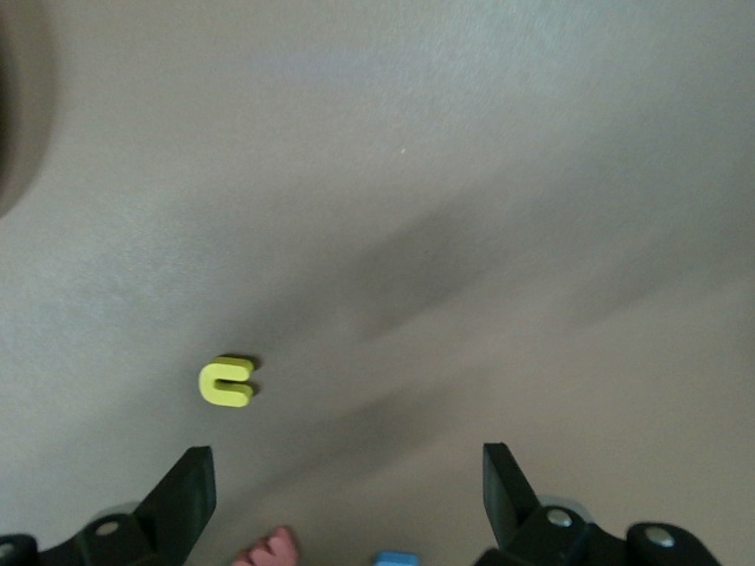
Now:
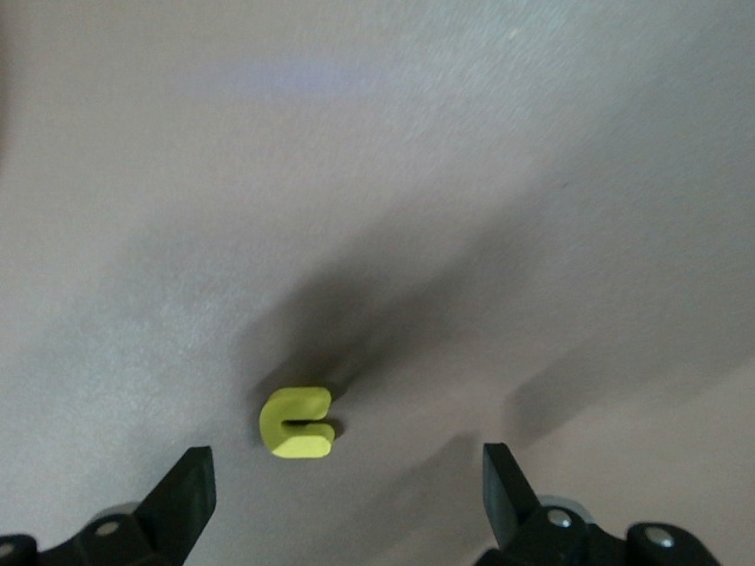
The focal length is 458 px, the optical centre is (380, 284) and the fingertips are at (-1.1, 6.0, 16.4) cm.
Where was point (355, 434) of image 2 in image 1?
[267, 394]
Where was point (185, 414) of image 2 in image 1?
[148, 365]
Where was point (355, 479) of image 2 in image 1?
[263, 425]
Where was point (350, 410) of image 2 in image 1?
[269, 375]
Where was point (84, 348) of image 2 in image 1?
[79, 307]
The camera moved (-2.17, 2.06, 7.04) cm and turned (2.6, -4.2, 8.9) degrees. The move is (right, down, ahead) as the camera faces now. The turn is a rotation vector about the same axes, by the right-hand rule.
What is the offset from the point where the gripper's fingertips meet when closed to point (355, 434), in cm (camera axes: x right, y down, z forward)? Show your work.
Match in image 1: (267, 394)
Lens distortion: small
Corrected for the turn = (267, 394) rotated by (-2.6, 4.2, -8.9) degrees = (321, 428)
Disparity in x = 321 − 355 = -34 px
Pixels from centre = 321 − 380 = -59 px
Depth = (focal length × move right − pixels from centre × move ahead) ÷ disparity = (458 × (-2.17) − (-59) × 7.04) ÷ (-34) = (-993.86 − (-415.36)) ÷ (-34) = -578.5 ÷ (-34) = 17.0 cm
Right of the camera = (x − centre x) × depth ÷ focal length = (355 − 380) × 17.0 ÷ 458 = -0.9 cm
Down from the camera = (y − centre y) × depth ÷ focal length = (434 − 284) × 17.0 ÷ 458 = 5.6 cm
From the fingertips = (right, down, depth) − fingertips = (-0.9, 5.6, 17.0) − (-1.1, 6.0, 16.4) = (0.2, -0.4, 0.6) cm
If I closed now, would that point be between the fingertips? maybe
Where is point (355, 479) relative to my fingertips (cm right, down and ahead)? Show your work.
Match in image 1: (263, 425)
Lens distortion: small
Corrected for the turn = (263, 425) rotated by (-2.6, 4.2, -8.9) degrees = (321, 460)
Disparity in x = 321 − 355 = -34 px
Pixels from centre = 321 − 380 = -59 px
Depth = (focal length × move right − pixels from centre × move ahead) ÷ disparity = (458 × (-2.17) − (-59) × 7.04) ÷ (-34) = (-993.86 − (-415.36)) ÷ (-34) = -578.5 ÷ (-34) = 17.0 cm
Right of the camera = (x − centre x) × depth ÷ focal length = (355 − 380) × 17.0 ÷ 458 = -0.9 cm
Down from the camera = (y − centre y) × depth ÷ focal length = (479 − 284) × 17.0 ÷ 458 = 7.2 cm
From the fingertips = (right, down, depth) − fingertips = (-0.9, 7.2, 17.0) − (-1.1, 6.0, 16.4) = (0.2, 1.2, 0.6) cm
If I closed now, would that point be between the fingertips? maybe
